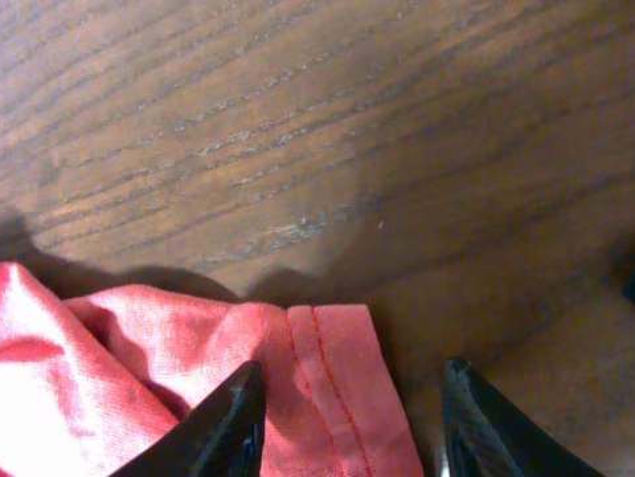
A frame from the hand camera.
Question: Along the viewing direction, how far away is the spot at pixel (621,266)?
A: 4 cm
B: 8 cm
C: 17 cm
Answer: B

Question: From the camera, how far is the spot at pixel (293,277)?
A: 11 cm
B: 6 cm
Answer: A

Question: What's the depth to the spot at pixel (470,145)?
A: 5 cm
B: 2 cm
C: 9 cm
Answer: C

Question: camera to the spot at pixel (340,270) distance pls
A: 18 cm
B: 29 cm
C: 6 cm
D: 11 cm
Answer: D

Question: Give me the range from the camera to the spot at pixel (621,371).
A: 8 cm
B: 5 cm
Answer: A

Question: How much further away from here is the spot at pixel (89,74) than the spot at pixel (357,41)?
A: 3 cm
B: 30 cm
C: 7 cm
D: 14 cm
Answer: A

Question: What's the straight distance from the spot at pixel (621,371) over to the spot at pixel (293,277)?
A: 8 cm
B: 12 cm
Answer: A

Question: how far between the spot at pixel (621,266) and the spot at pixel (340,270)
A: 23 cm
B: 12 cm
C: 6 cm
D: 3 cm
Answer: C

